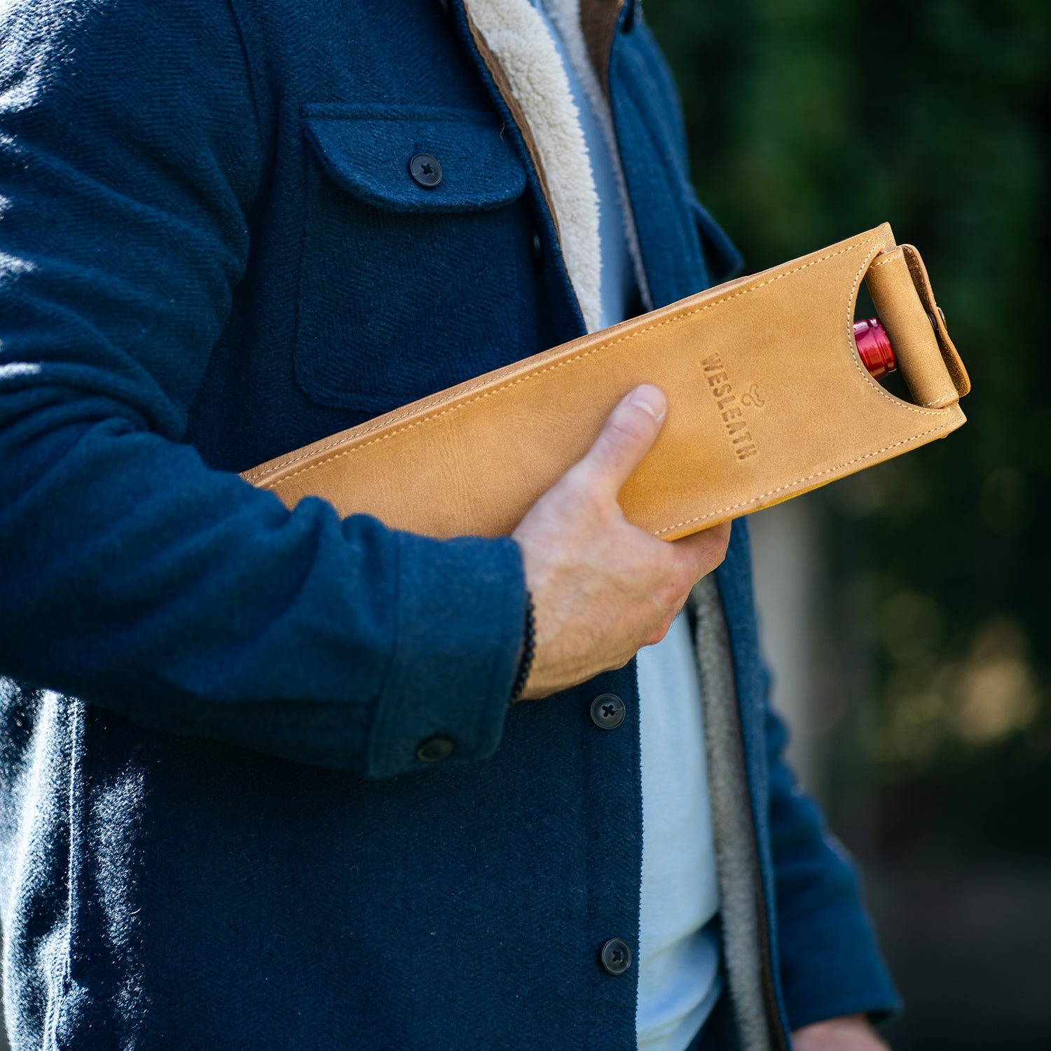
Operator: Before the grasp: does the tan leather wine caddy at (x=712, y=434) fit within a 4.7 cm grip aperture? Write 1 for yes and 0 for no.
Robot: 0
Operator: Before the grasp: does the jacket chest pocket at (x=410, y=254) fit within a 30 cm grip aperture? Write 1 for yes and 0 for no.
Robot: 1
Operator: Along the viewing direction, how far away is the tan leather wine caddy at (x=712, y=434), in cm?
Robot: It's roughly 76.8 cm from the lens.
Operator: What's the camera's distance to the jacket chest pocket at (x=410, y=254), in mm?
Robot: 780 mm.
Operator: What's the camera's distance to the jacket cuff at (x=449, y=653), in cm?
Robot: The jacket cuff at (x=449, y=653) sits about 68.5 cm away.
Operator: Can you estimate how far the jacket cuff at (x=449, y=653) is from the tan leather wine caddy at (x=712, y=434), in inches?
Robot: approx 6.8 in
